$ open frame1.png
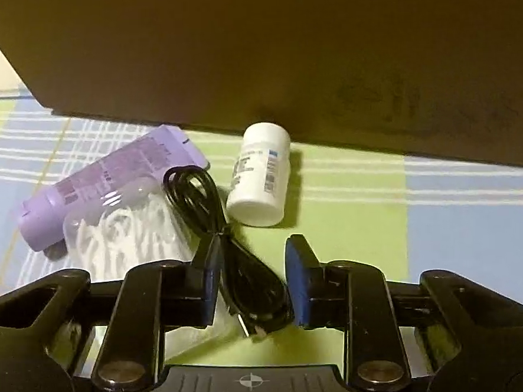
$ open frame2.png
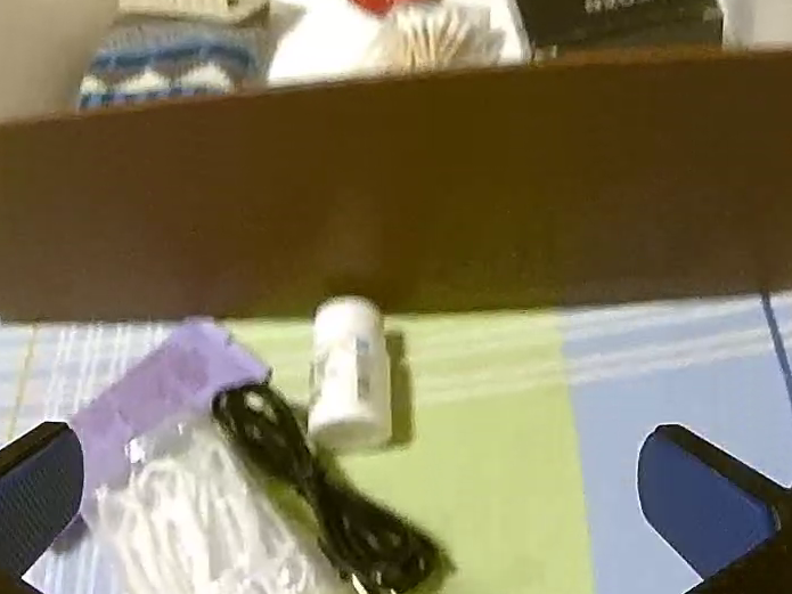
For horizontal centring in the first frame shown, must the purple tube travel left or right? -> Right.
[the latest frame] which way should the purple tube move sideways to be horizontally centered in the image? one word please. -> Right.
